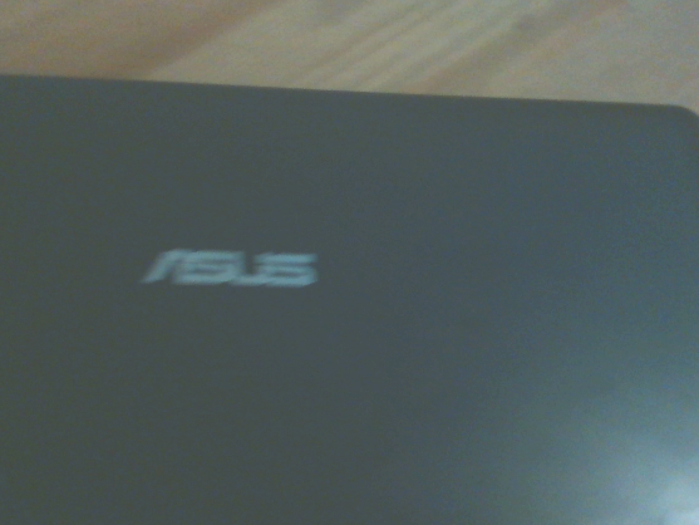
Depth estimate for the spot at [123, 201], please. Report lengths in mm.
roughly 208 mm
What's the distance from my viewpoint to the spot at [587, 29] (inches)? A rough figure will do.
roughly 10 in
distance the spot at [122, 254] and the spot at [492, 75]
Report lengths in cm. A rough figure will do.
roughly 13 cm
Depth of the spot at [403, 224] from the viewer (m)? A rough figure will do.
roughly 0.21 m
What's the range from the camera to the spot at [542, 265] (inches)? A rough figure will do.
roughly 8 in
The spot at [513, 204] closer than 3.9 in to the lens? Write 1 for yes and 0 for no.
0
